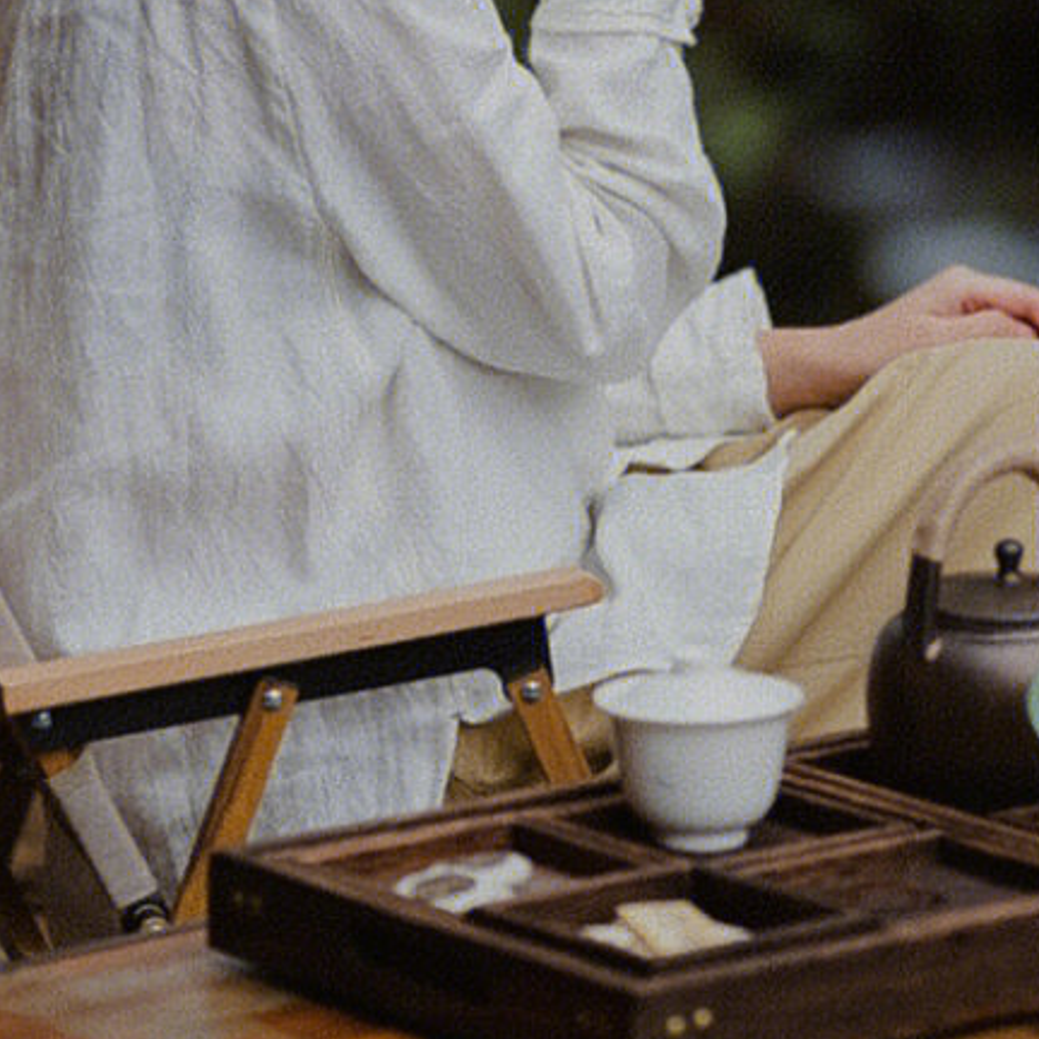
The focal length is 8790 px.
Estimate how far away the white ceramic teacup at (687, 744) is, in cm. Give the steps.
Endpoints: (596, 701), (803, 701)
Actual span ≈ 8.8 cm
Span in the image = 803 − 596 = 207 px
Depth = focal length × actual span ÷ span in the image = 8790 × 8.8 ÷ 207 = 373.7 cm
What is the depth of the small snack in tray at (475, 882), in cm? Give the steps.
Endpoints: (394, 892), (537, 865)
Actual span ≈ 6.1 cm
Span in the image = √((537 − 394)² + (892 − 865)²) = 146 px
Depth = focal length × actual span ÷ span in the image = 8790 × 6.1 ÷ 146 = 367.3 cm
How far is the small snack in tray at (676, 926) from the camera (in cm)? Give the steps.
Endpoints: (580, 935), (746, 928)
Actual span ≈ 6.8 cm
Span in the image = √((746 − 580)² + (935 − 928)²) = 166 px
Depth = focal length × actual span ÷ span in the image = 8790 × 6.8 ÷ 166 = 360.1 cm
